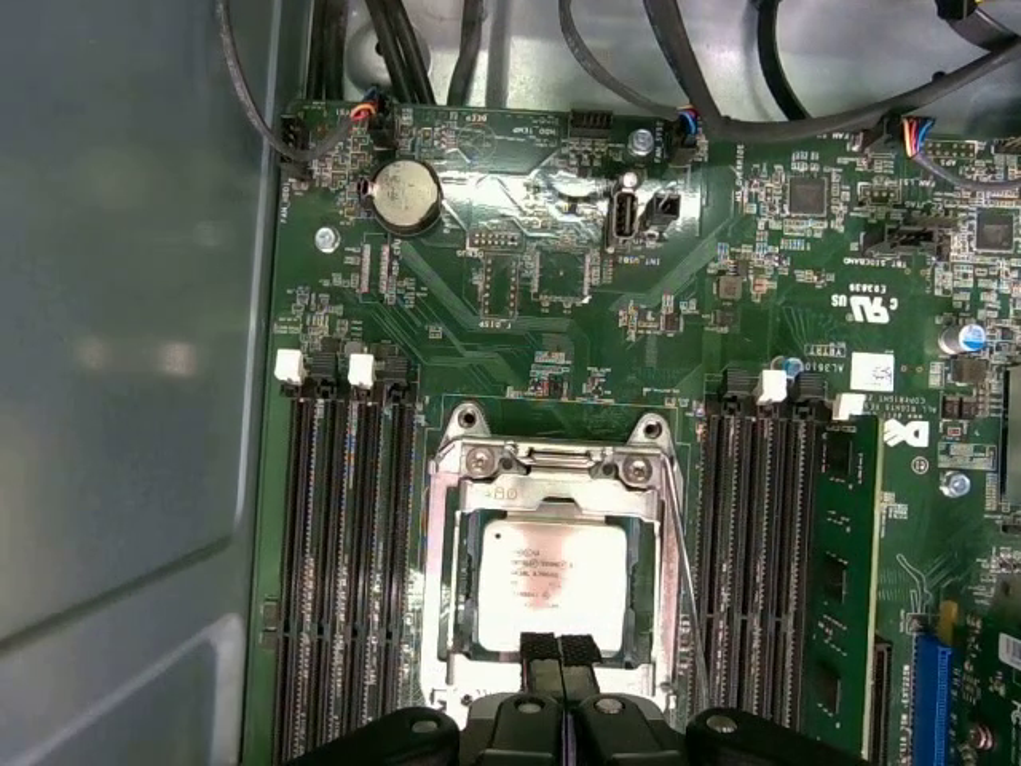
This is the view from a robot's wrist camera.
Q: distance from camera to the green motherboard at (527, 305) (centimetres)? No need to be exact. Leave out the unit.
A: 19
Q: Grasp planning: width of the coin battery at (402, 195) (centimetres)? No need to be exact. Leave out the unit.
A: 2
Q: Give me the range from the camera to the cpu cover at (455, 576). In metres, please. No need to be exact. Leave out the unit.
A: 0.19
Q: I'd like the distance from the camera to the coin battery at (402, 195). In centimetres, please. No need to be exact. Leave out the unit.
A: 19
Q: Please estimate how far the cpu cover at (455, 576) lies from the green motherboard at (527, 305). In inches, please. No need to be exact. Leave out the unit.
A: 3
